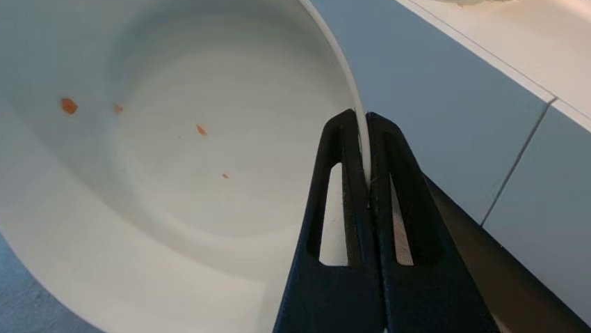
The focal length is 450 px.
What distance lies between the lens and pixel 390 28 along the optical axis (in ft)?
2.397

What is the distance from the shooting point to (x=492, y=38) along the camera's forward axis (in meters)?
0.621

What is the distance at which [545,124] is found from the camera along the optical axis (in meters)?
0.556

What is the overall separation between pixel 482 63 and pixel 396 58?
183 mm

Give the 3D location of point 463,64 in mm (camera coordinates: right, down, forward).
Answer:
(242, -147, 629)

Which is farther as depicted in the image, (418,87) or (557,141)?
(418,87)

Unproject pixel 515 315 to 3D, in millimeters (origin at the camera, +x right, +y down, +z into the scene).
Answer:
(388, 263, 781)

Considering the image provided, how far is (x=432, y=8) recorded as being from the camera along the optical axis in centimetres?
66.7

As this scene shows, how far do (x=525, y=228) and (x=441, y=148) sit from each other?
7.33 inches

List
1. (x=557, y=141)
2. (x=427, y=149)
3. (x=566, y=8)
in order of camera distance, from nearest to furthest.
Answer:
(x=557, y=141) → (x=566, y=8) → (x=427, y=149)

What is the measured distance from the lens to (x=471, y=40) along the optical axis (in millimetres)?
619

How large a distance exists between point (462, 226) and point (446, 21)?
429 mm

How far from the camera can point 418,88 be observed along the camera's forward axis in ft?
2.438

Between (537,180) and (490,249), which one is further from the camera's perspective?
(490,249)

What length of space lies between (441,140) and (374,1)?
0.855 ft

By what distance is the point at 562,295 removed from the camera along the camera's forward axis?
26.57 inches

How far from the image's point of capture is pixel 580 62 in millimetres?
586
